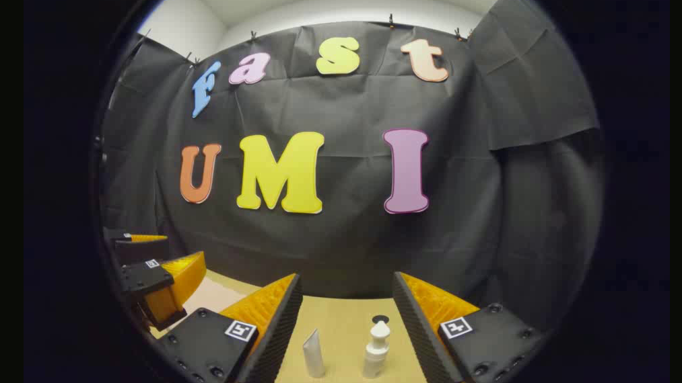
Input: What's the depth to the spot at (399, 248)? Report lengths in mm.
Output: It's 695 millimetres away.
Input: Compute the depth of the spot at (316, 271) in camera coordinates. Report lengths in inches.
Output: Somewhere near 28.9 inches.
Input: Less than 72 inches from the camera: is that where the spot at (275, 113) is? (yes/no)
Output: yes
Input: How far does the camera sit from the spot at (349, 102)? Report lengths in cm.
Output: I'd estimate 70.7 centimetres.
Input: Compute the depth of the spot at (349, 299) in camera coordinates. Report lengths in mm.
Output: Approximately 741 millimetres.
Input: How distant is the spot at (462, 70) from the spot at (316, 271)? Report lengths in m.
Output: Somewhere around 1.045 metres.
